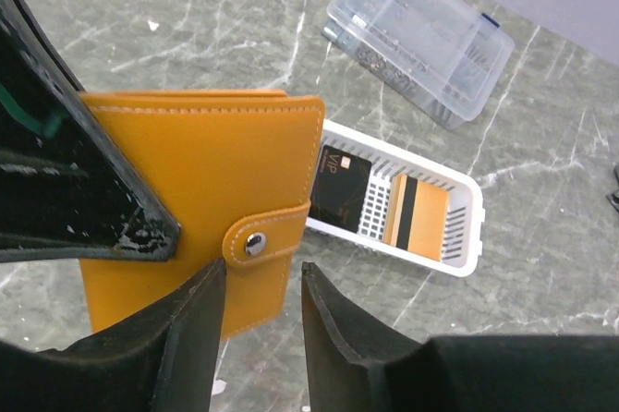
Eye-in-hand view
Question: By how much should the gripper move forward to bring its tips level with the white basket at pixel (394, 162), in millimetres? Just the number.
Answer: 223

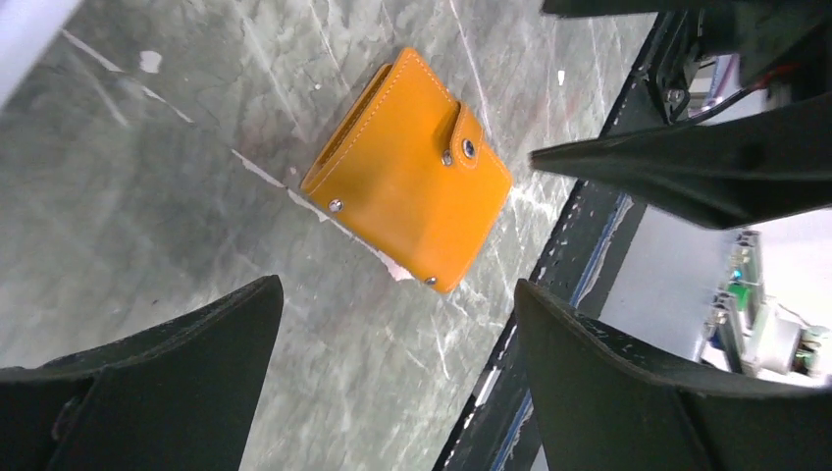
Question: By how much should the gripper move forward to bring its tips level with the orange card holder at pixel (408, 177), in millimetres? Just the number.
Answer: 66

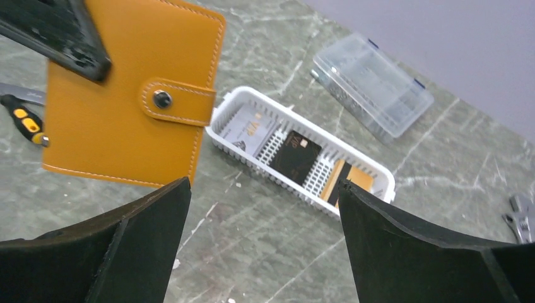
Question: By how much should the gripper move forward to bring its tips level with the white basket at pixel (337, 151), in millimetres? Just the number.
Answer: 184

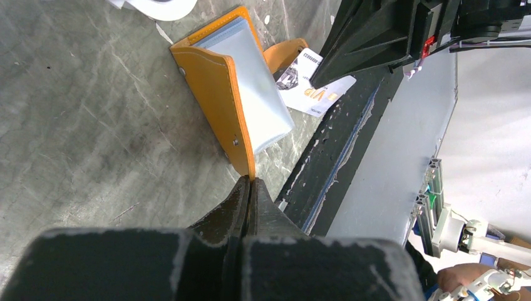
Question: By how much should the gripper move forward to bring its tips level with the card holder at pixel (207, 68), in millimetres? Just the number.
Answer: 47

